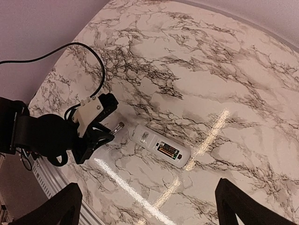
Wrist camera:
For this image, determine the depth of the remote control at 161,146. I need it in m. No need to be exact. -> 0.35 m
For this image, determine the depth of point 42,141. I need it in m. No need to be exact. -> 0.17 m
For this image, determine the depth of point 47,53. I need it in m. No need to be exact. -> 0.60 m
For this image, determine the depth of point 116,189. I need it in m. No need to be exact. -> 0.37 m
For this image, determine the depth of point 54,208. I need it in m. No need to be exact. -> 0.06 m
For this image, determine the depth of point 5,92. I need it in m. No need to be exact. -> 0.52 m
